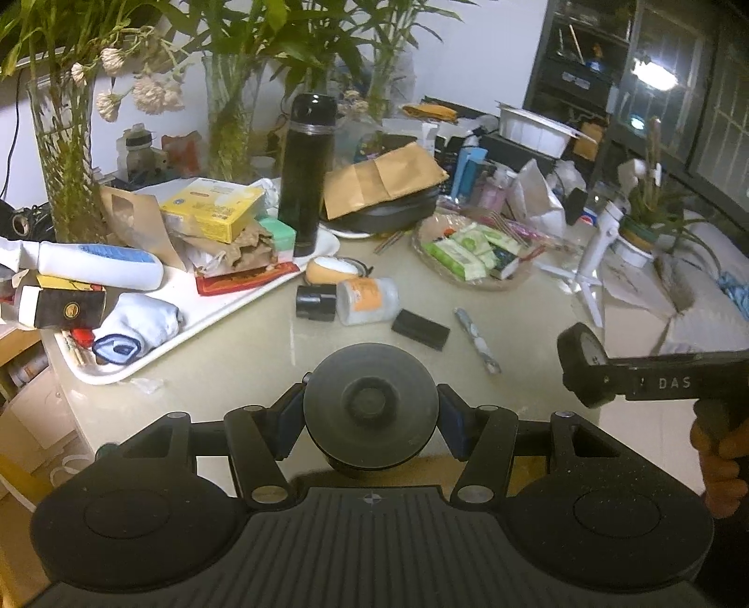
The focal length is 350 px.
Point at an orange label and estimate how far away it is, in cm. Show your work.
Pixel: (368, 298)
Endpoints: (363, 278), (368, 310)
Apparent span = sqrt((368 - 363)**2 + (310 - 278)**2) = 32 px
True span ~ 3.8 cm
Distance from the camera = focal length * true span / apparent span = 350 * 3.8 / 32 = 41.6 cm
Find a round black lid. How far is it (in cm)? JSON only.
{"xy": [310, 108], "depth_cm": 38.0}
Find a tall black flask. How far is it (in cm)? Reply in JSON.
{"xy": [308, 153], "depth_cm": 42.0}
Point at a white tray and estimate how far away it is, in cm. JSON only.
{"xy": [201, 311], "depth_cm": 37.9}
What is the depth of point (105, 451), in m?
0.217
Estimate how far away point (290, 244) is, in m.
0.460
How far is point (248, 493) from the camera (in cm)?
6.1
